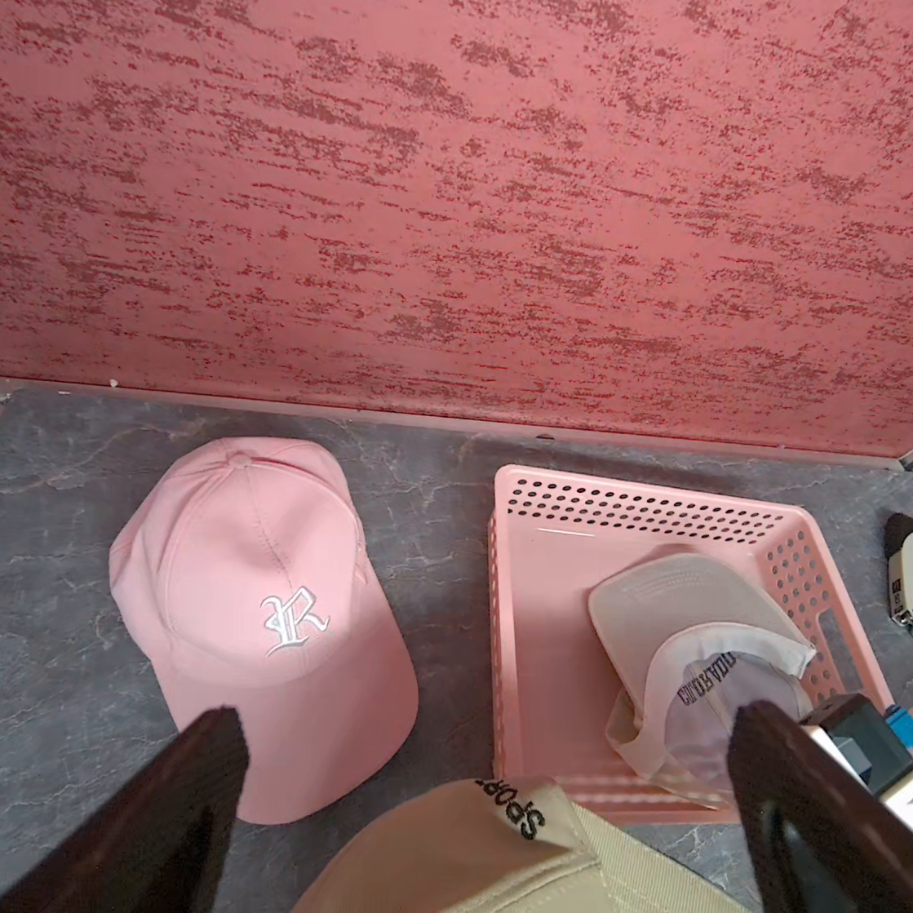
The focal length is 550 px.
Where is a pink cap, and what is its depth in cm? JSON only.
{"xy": [259, 595], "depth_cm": 36.3}
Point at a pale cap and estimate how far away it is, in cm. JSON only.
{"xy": [695, 639], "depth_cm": 50.6}
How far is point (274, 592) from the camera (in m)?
0.367
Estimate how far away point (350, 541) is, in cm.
42.4
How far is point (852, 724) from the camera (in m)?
0.232
